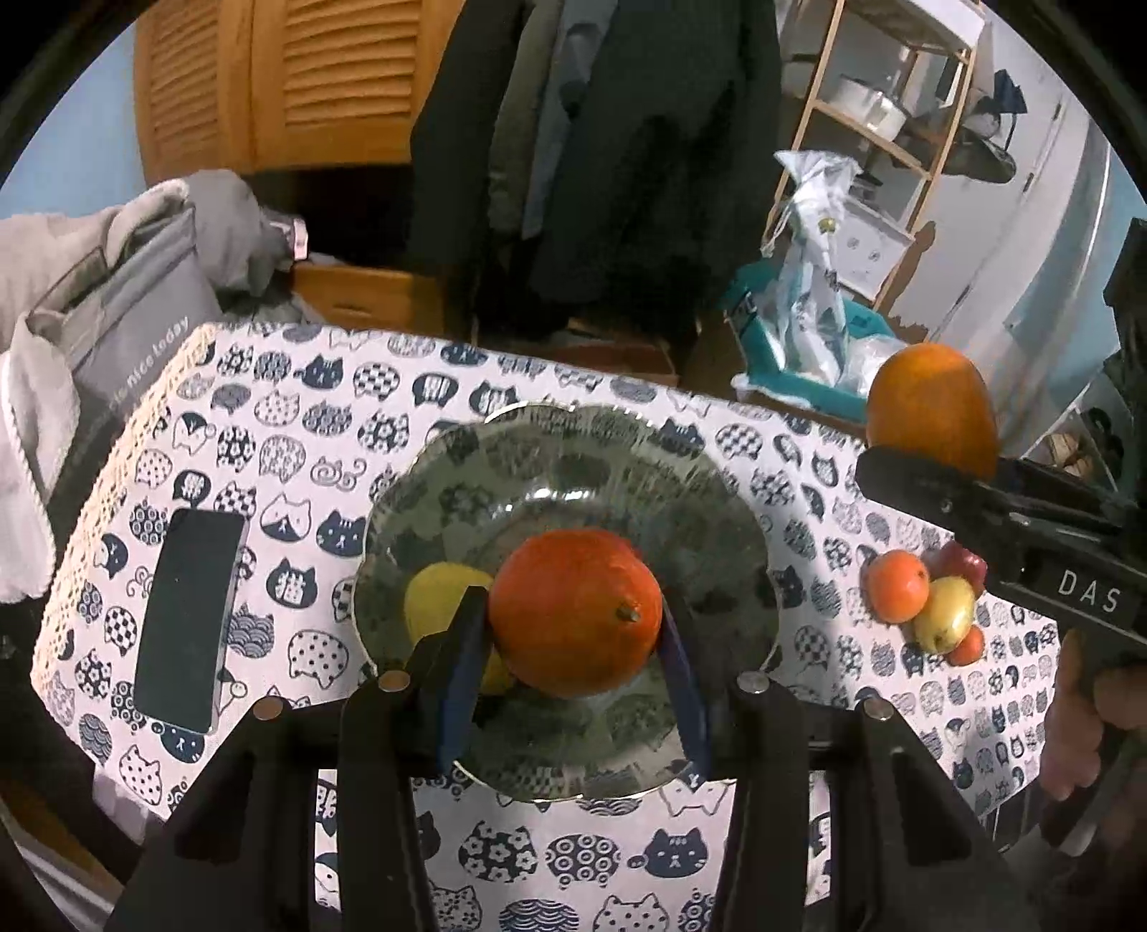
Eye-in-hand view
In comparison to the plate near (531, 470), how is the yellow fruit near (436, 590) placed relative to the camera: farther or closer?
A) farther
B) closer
B)
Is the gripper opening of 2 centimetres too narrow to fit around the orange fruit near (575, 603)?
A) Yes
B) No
A)
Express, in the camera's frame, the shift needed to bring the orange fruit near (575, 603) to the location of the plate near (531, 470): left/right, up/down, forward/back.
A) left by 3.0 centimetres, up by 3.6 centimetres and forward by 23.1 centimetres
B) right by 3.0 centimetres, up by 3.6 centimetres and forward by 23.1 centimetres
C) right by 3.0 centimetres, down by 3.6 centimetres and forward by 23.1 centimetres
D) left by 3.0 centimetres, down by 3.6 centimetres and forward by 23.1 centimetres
A)
